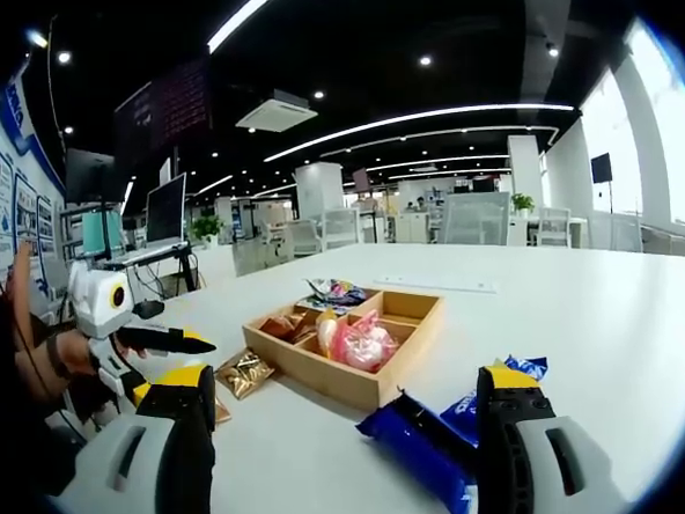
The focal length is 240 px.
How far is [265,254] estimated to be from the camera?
16.149 ft

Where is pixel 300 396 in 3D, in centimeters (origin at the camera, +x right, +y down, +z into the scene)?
(-4.4, 14.3, 21.8)

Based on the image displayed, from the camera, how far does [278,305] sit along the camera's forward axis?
0.497 meters

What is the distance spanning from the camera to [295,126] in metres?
4.093

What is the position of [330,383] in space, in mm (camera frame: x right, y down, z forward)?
(-12, 119, 207)

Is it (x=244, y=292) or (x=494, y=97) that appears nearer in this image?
(x=244, y=292)

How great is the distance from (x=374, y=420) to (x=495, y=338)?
0.218 meters

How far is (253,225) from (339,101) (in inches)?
136.45

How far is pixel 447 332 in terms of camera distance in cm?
30.9

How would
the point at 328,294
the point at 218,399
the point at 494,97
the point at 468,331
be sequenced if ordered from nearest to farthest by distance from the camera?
the point at 218,399 < the point at 468,331 < the point at 328,294 < the point at 494,97

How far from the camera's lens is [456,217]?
131.4cm

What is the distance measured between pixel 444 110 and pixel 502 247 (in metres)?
3.609

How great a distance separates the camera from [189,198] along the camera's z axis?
520.9 cm

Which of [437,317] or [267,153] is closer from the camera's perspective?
[437,317]

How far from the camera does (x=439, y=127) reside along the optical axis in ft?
14.236

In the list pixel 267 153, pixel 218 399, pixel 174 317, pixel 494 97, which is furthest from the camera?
pixel 267 153

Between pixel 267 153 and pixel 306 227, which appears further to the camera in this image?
pixel 267 153

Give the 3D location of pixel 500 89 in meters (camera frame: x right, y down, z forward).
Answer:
(2.436, -2.615, 2.504)

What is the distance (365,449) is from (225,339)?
0.292 m

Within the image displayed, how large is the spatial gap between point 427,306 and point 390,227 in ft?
17.641

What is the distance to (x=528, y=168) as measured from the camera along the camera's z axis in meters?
3.876

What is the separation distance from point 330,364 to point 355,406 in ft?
0.163

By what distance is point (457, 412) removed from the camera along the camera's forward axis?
0.135 m
